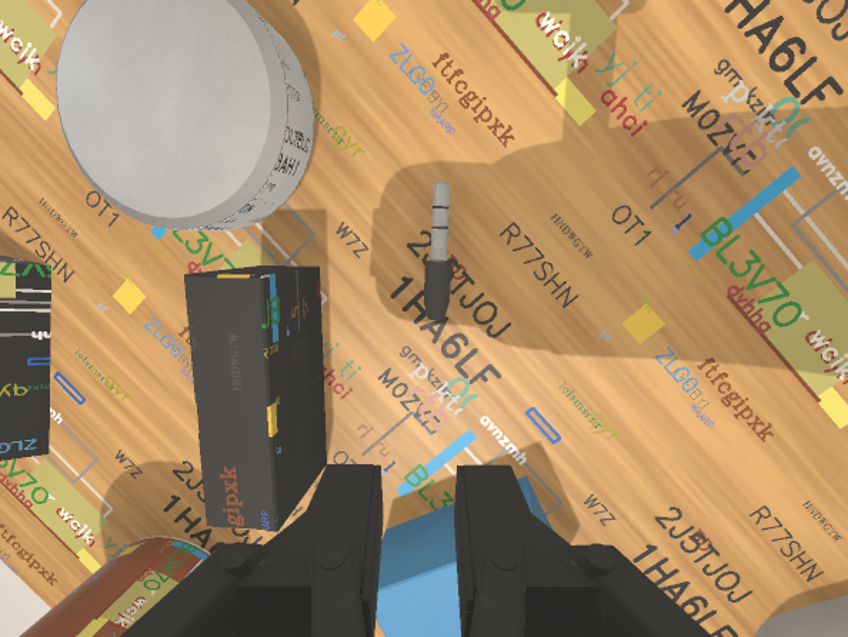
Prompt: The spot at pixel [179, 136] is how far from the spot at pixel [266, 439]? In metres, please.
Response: 0.107 meters

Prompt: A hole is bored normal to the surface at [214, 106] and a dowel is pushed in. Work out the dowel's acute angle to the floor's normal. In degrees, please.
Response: 0 degrees

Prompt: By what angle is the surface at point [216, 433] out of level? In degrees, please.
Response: 0 degrees

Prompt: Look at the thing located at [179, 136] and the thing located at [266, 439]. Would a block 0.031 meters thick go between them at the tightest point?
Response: no

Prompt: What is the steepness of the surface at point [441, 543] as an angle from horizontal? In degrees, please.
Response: 90 degrees

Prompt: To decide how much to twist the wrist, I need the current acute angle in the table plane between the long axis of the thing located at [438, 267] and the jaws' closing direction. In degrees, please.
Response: 88 degrees

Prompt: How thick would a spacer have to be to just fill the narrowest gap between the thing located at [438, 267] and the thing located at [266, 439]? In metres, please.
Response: 0.044 meters

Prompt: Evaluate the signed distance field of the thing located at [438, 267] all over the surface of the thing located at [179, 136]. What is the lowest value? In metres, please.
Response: 0.050 meters

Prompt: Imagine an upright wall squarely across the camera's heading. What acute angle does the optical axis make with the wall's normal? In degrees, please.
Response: 79 degrees

